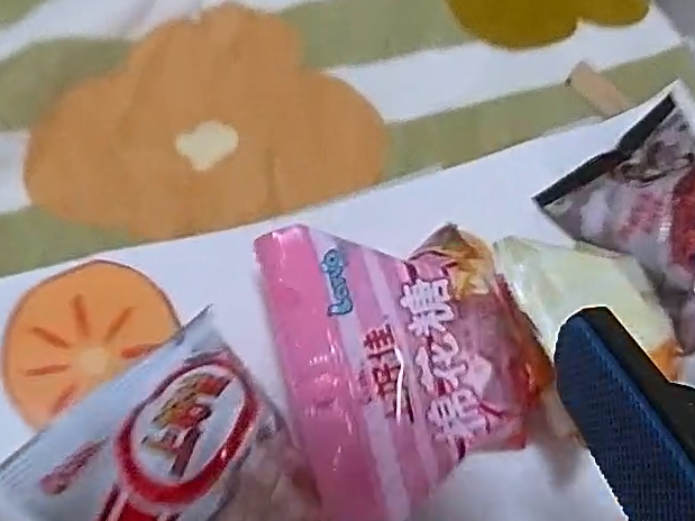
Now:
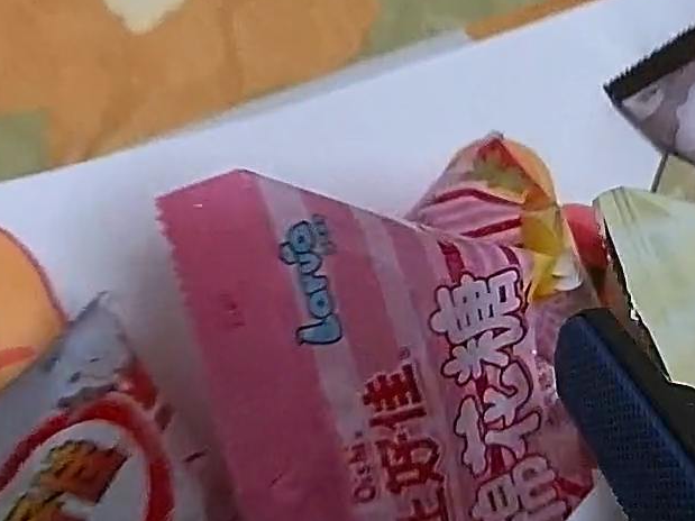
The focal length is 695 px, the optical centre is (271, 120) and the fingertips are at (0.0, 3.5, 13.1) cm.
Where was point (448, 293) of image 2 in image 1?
[409, 287]
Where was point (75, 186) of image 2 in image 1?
[186, 250]
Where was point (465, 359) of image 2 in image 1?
[419, 324]
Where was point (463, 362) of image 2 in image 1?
[418, 325]
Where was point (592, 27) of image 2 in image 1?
[532, 157]
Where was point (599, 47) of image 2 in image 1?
[535, 171]
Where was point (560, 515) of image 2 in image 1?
[483, 427]
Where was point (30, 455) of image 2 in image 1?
[172, 382]
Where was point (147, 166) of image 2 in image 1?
[226, 239]
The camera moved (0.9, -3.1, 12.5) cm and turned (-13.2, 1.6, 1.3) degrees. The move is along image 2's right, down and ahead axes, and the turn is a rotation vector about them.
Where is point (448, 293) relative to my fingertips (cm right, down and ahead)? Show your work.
In image 1: (409, 287)
Lens distortion: small
Without the rotation = (409, 287) rotated by (13.2, -1.6, -1.3) degrees = (387, 121)
Parallax in y = 121 - 293 = -172 px
Pixels from centre = 121 - 120 = 1 px
Depth = (focal length · move down - pixels from centre · move ahead) / parallax = (695 · (-3.1) - 1 · 12.5) / (-172) = (-2154.5 - 12.5) / (-172) = -2167 / (-172) = 12.6 cm
Right of the camera ≈ 3.4 cm
Down from the camera ≈ 3.3 cm
Offset = (right, down, depth) - fingertips = (3.4, 3.3, 12.6) - (0.0, 3.5, 13.1) = (3.4, -0.2, -0.5) cm
Would the fingertips close on that exact spot? maybe
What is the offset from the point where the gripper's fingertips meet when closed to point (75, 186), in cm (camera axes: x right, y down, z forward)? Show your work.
In image 1: (186, 250)
Lens distortion: small
Without the rotation = (186, 250) rotated by (13.2, -1.6, -1.3) degrees = (169, 91)
Parallax in y = 91 - 186 = -95 px
Pixels from centre = 91 - 120 = -29 px
Depth = (focal length · move down - pixels from centre · move ahead) / parallax = (695 · (-3.1) - (-29) · 12.5) / (-95) = (-2154.5 - (-362.5)) / (-95) = -1792 / (-95) = 18.9 cm
Right of the camera ≈ -5.5 cm
Down from the camera ≈ 1.9 cm
Offset = (right, down, depth) - fingertips = (-5.5, 1.9, 18.9) - (0.0, 3.5, 13.1) = (-5.5, -1.6, 5.8) cm
Would the fingertips close on that exact spot? no
